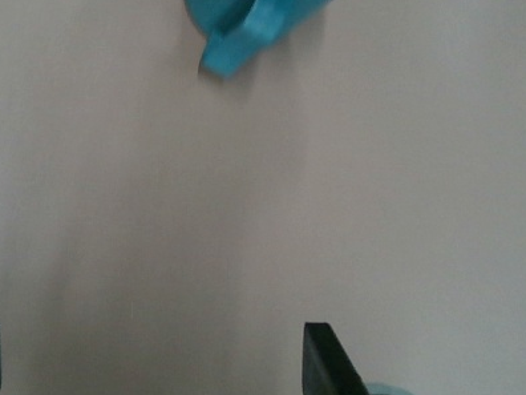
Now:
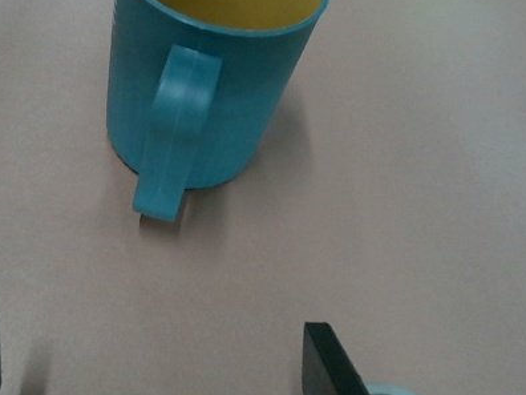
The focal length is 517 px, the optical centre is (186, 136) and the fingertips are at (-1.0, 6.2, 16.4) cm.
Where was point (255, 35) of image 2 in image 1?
out of view
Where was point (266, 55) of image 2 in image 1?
out of view
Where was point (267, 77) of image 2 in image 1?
[316, 7]
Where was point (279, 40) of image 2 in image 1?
out of view
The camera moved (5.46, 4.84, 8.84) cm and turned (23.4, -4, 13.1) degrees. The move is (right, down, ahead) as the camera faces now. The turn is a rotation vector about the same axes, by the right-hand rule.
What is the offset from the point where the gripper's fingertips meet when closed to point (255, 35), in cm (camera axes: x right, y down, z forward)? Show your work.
Match in image 1: out of view, so can't triangulate
Depth by eye ≈ 16.8 cm
Right of the camera = (x - centre x) × depth / focal length = (255 - 186) × 16.8 / 517 = 2.2 cm
Down from the camera = (y - centre y) × depth / focal length = (35 - 136) × 16.8 / 517 = -3.3 cm
From the fingertips = (right, down, depth) - fingertips = (2.2, -3.3, 16.8) - (-1.0, 6.2, 16.4) = (3.2, -9.5, 0.4) cm
Between the fingers? no
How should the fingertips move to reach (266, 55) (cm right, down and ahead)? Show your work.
Match in image 1: out of view, so can't triangulate
Depth by eye ≈ 17.6 cm
Right of the camera = (x - centre x) × depth / focal length = (266 - 186) × 17.6 / 517 = 2.7 cm
Down from the camera = (y - centre y) × depth / focal length = (55 - 136) × 17.6 / 517 = -2.8 cm
From the fingertips = (right, down, depth) - fingertips = (2.7, -2.8, 17.6) - (-1.0, 6.2, 16.4) = (3.7, -9.0, 1.2) cm
Between the fingers? no
